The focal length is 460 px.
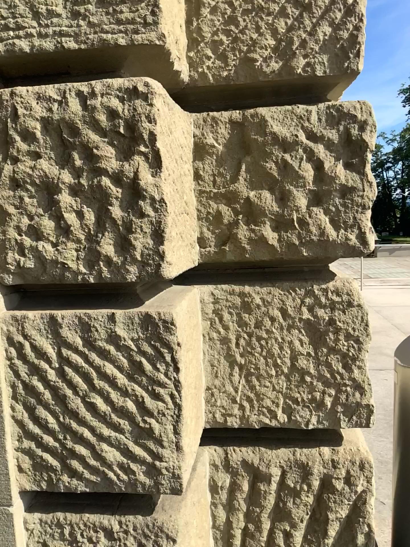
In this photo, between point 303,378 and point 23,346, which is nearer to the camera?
point 23,346

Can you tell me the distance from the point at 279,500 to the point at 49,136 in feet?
4.01

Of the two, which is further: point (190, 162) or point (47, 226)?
point (190, 162)

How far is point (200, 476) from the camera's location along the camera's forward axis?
4.60 feet

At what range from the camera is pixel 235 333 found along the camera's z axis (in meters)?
1.39

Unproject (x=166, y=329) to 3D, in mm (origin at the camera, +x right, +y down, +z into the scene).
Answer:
(-85, 139, 1029)

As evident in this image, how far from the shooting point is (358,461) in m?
1.40

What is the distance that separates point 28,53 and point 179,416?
0.90m

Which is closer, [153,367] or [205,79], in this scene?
[153,367]

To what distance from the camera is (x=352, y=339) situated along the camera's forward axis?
1.33m

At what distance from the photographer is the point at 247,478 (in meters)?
1.41

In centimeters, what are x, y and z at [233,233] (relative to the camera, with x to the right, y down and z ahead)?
(8, -10, 135)

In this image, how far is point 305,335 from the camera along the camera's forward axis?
1.36m

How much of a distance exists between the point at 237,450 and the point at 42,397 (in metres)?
0.64

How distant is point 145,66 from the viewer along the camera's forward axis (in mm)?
1077

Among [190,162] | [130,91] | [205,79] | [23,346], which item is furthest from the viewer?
[205,79]

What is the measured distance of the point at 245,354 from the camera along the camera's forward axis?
1386mm

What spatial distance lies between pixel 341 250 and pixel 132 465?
80 centimetres

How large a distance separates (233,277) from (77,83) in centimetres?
70

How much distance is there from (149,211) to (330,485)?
100cm

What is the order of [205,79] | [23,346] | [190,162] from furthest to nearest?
[205,79] → [190,162] → [23,346]

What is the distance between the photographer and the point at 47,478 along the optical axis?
3.61ft

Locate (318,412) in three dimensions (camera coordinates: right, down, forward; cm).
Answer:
(34, 44, 137)
